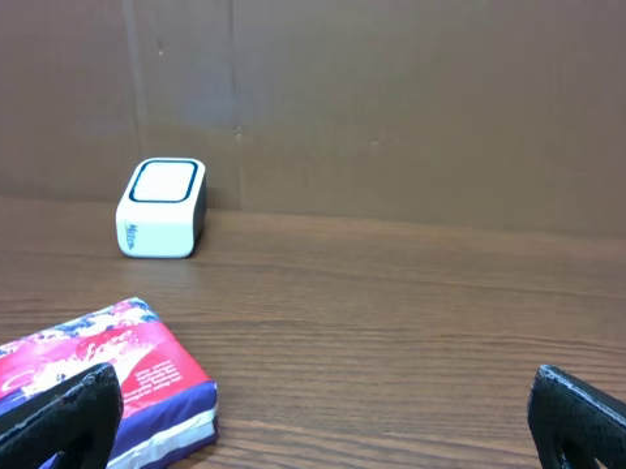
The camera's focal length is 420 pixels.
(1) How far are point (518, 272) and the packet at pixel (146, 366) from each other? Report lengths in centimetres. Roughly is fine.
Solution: about 43 centimetres
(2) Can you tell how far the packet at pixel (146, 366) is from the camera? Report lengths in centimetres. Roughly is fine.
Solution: about 27 centimetres
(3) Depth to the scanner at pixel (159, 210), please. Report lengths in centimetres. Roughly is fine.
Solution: about 49 centimetres
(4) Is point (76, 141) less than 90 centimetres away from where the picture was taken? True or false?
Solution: true
